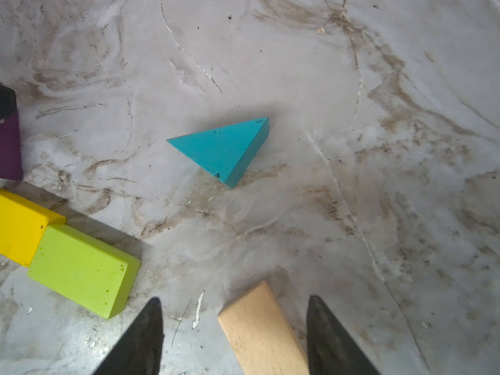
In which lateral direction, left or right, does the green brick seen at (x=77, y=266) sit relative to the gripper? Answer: Should be left.
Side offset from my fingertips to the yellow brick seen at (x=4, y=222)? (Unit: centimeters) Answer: It comes to 14.7 cm to the left.
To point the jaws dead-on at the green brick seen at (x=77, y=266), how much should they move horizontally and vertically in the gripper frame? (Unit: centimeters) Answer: Move the gripper 9.2 cm to the left and 3.1 cm down.
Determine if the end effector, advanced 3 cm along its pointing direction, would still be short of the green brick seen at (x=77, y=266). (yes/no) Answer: yes
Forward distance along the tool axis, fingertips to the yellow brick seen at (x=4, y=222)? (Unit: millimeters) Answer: The yellow brick seen at (x=4, y=222): 68 mm.
